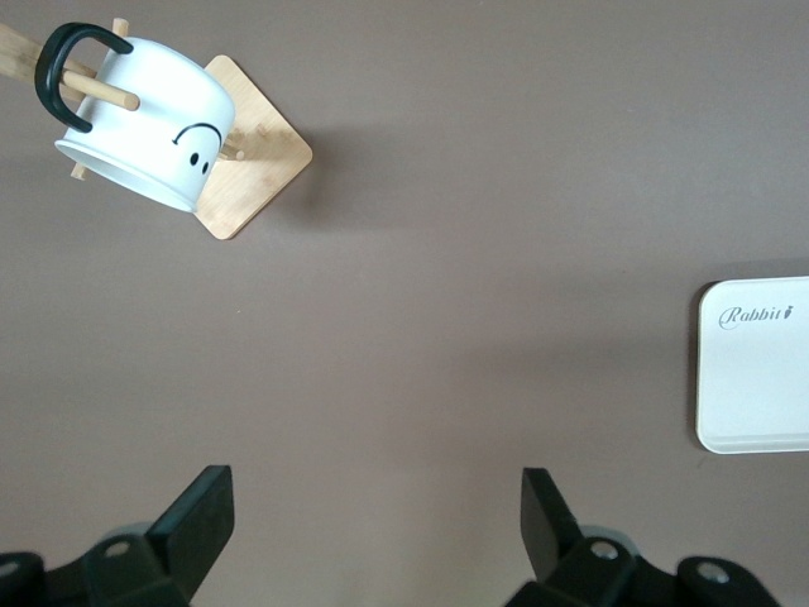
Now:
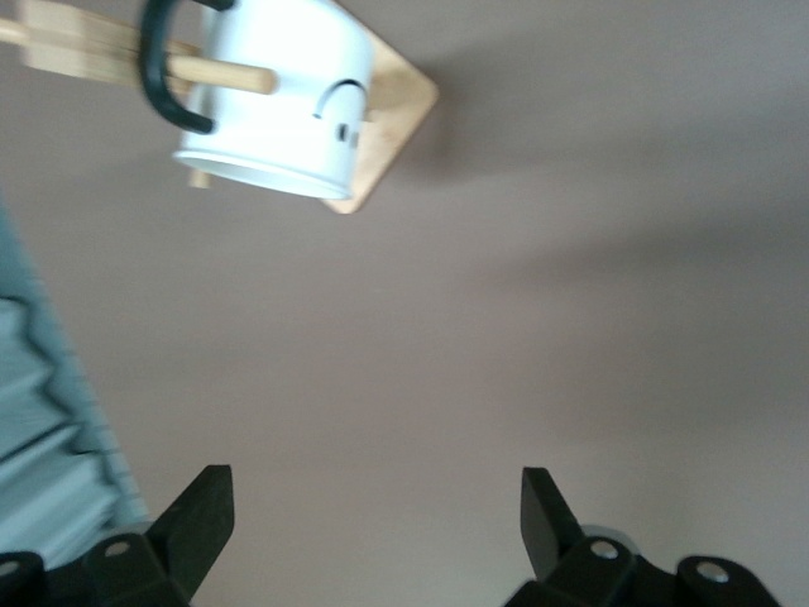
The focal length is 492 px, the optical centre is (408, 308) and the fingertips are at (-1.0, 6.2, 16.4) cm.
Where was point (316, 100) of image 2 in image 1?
[178, 131]
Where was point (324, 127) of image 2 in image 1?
[178, 150]
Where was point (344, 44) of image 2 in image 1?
[207, 97]
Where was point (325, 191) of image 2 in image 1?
[176, 200]
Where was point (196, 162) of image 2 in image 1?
[74, 154]
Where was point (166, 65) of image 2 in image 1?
[62, 76]
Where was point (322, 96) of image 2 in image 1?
[183, 129]
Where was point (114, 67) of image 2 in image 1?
[17, 67]
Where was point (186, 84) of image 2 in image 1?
[76, 93]
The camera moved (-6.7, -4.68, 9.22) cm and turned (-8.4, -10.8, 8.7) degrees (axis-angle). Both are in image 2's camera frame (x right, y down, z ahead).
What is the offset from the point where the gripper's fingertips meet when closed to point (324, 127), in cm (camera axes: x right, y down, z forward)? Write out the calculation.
Match in image 1: (178, 150)
Lens distortion: small
With the camera's turn undone = (178, 150) rotated by (8.4, 10.8, -8.7) degrees = (248, 111)
Parallax in x = 248 − 324 = -76 px
Pixels from centre = 248 − 408 = -160 px
Depth = (focal length × move right − pixels from centre × move ahead) / parallax = (492 × (-6.7) − (-160) × 9.22) / (-76) = (-3296.4 − (-1475.2)) / (-76) = -1821.2 / (-76) = 24.0 cm
Right of the camera = (x − centre x) × depth / focal length = (324 − 408) × 24.0 / 492 = -4.1 cm
Down from the camera = (y − centre y) × depth / focal length = (127 − 308) × 24.0 / 492 = -8.8 cm
Offset = (right, down, depth) − fingertips = (-4.1, -8.8, 24.0) − (-1.0, 6.2, 16.4) = (-3.1, -15.0, 7.6) cm
Would the fingertips close on that exact spot? no
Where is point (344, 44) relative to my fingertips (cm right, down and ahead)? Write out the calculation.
Match in image 1: (207, 97)
Lens distortion: small
With the camera's turn undone = (207, 97) rotated by (8.4, 10.8, -8.7) degrees = (264, 50)
Parallax in x = 264 − 344 = -80 px
Pixels from centre = 264 − 408 = -144 px
Depth = (focal length × move right − pixels from centre × move ahead) / parallax = (492 × (-6.7) − (-144) × 9.22) / (-80) = (-3296.4 − (-1327.68)) / (-80) = -1968.72 / (-80) = 24.6 cm
Right of the camera = (x − centre x) × depth / focal length = (344 − 408) × 24.6 / 492 = -3.2 cm
Down from the camera = (y − centre y) × depth / focal length = (44 − 308) × 24.6 / 492 = -13.2 cm
Offset = (right, down, depth) − fingertips = (-3.2, -13.2, 24.6) − (-1.0, 6.2, 16.4) = (-2.2, -19.4, 8.2) cm
Would the fingertips close on that exact spot? no
